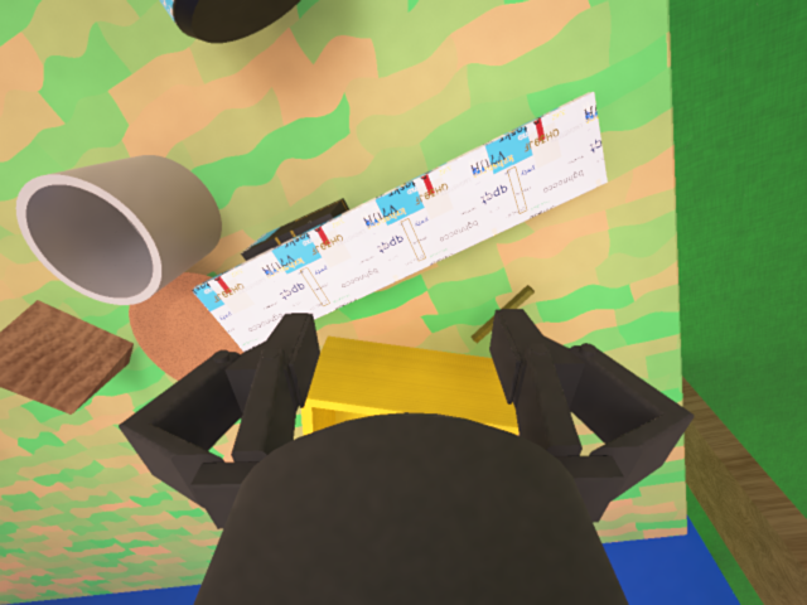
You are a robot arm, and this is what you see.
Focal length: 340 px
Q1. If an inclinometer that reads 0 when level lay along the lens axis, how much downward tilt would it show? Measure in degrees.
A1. Around 58°

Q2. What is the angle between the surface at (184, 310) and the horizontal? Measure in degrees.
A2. Around 0°

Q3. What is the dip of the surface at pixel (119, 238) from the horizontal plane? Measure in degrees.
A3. Around 89°

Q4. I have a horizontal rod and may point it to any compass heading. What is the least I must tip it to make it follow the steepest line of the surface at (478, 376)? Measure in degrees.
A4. Around 90°

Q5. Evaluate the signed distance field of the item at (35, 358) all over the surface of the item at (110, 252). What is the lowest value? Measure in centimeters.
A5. Around 11 centimetres

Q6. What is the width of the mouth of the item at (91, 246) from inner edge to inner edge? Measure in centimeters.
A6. Around 7 centimetres

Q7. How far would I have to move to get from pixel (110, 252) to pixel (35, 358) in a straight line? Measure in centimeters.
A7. Around 14 centimetres

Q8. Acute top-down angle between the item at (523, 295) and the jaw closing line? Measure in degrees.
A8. Around 53°

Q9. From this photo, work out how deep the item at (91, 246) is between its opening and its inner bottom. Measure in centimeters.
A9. Around 6 centimetres

